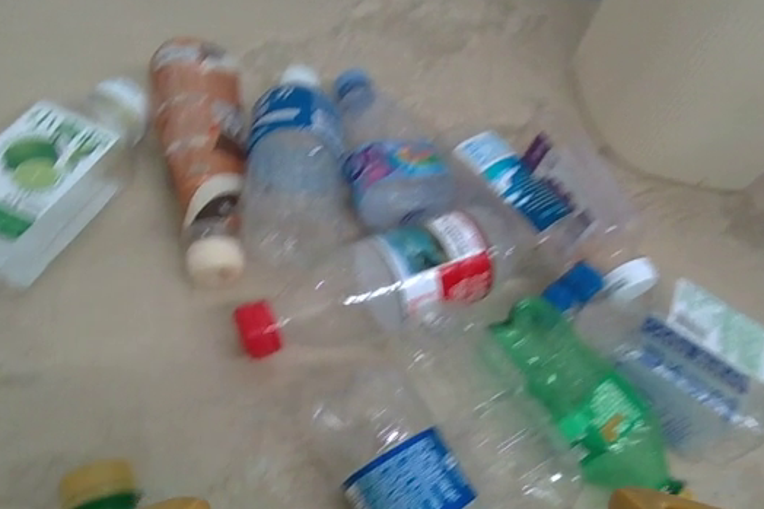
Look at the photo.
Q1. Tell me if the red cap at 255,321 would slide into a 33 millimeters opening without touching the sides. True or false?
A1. true

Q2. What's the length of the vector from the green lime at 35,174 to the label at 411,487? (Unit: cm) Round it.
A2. 27 centimeters

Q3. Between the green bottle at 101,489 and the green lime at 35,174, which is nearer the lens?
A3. the green bottle

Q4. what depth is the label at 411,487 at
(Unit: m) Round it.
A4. 0.27 meters

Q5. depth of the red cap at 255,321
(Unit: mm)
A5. 313 millimeters

